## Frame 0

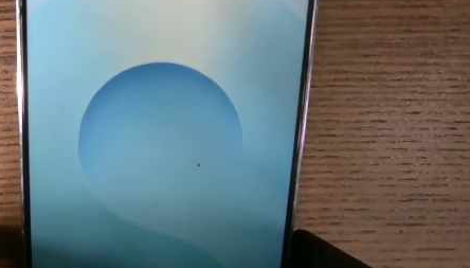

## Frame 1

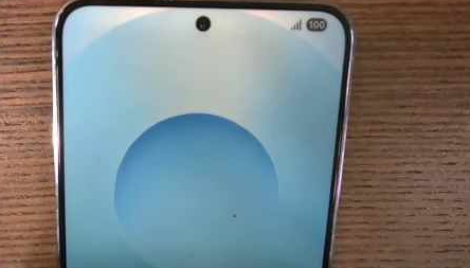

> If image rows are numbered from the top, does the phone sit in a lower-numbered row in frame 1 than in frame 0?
no
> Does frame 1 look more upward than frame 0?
yes
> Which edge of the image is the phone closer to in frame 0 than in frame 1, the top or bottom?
top
